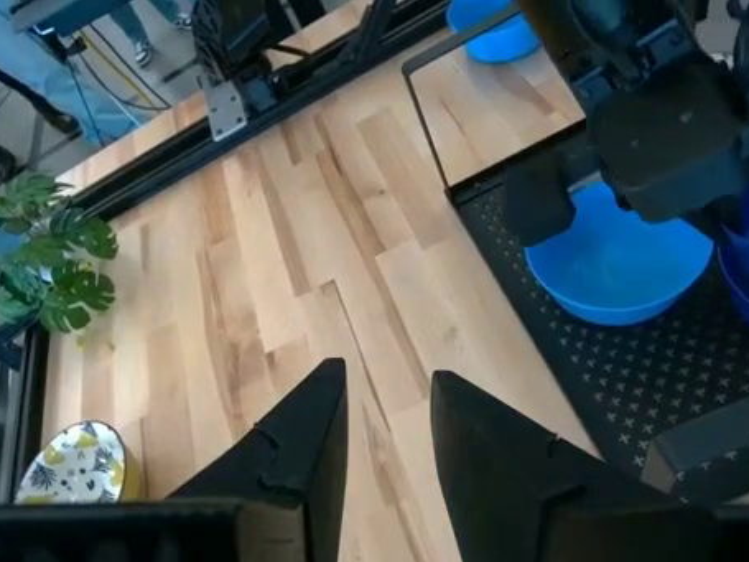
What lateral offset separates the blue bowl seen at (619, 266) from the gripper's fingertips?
Around 19.9 cm to the right.
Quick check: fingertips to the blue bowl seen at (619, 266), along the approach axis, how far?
28.9 cm in the pointing direction.
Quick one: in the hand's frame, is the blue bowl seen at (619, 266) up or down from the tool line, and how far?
You'd move 5.8 cm down.
